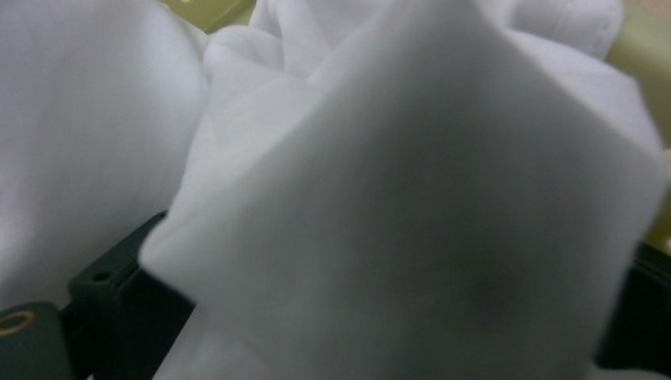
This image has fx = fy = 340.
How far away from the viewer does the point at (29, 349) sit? Roughly 50 mm from the viewpoint.
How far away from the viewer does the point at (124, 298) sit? Roughly 62 mm from the viewpoint.
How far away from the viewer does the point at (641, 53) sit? Roughly 120 mm from the viewpoint.
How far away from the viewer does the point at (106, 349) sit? Roughly 63 mm from the viewpoint.
